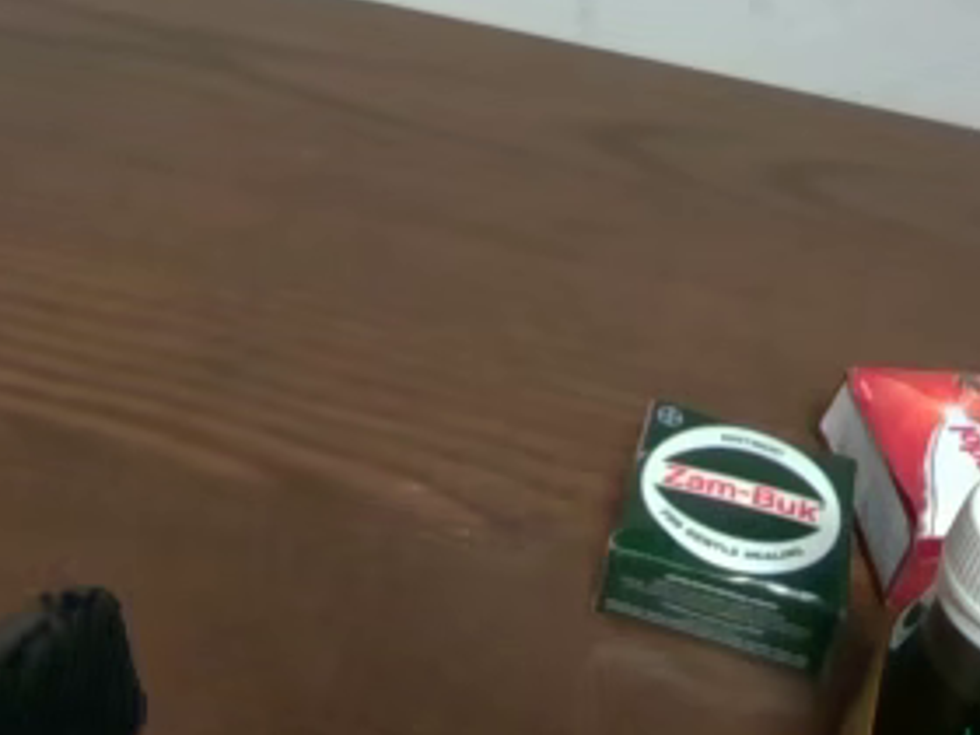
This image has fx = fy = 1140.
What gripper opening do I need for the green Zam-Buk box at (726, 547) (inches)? About 2.4 inches.
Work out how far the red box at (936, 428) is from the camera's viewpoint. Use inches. About 13.2 inches.
